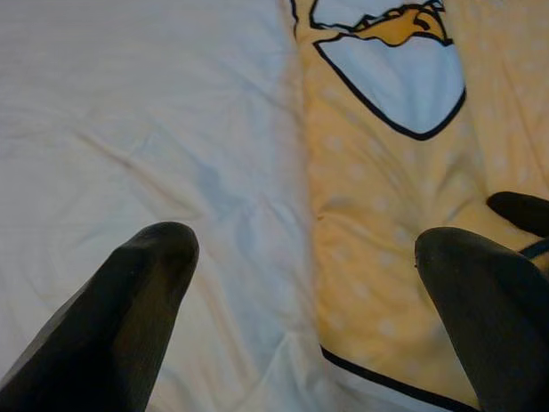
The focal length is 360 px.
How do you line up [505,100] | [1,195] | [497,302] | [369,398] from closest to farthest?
[497,302], [369,398], [505,100], [1,195]

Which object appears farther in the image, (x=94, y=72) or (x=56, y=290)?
(x=94, y=72)

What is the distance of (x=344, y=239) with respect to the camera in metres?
0.23

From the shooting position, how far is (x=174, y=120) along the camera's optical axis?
346 millimetres

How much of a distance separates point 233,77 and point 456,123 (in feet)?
0.69

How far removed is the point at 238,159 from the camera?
1.024ft

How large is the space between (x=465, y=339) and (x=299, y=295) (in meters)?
0.18

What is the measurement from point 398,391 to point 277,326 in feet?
0.28

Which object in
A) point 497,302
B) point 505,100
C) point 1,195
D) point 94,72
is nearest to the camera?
point 497,302

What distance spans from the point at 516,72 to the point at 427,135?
8.7cm

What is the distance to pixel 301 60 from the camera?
0.35m

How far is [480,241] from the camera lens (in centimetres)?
8.4

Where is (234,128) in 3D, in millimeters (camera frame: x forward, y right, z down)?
(330, -36, -70)

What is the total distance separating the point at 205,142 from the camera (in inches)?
12.86

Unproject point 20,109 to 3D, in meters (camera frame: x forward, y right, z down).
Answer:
(0.396, -0.279, -0.106)

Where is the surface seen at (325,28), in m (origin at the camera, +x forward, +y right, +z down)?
(0.366, 0.052, -0.180)

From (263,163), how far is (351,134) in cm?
7.8

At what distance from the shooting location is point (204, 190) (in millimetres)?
302

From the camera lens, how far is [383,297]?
0.22 m

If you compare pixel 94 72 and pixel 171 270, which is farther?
pixel 94 72

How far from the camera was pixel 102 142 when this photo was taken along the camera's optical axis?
34.9 centimetres

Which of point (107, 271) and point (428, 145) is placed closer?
point (107, 271)

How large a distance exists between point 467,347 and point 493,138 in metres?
0.23
